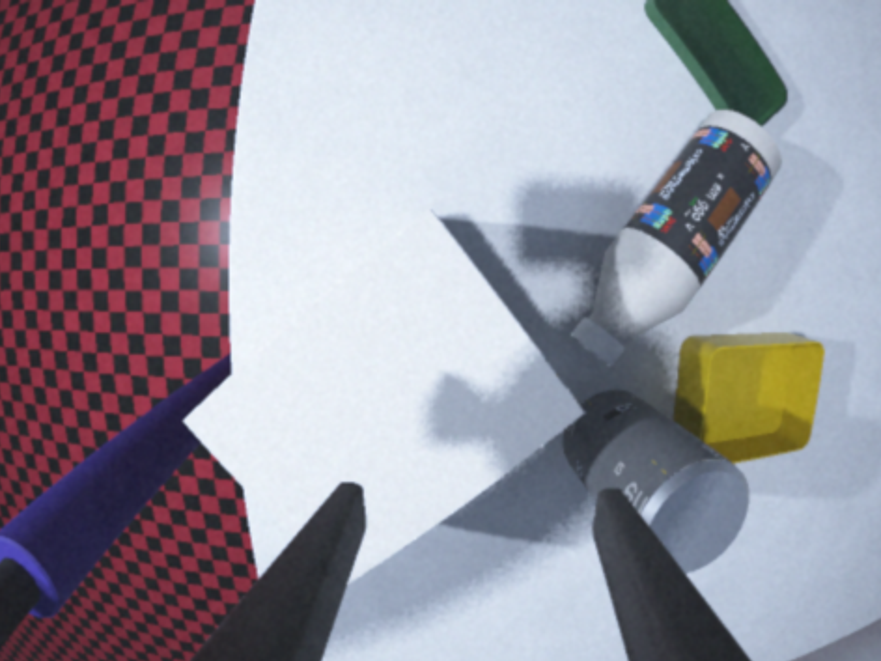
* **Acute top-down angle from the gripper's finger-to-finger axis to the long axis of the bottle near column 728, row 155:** 52 degrees
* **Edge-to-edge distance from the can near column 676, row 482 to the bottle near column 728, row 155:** 2.5cm
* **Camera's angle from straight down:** 11 degrees
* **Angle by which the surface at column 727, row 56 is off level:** 0 degrees
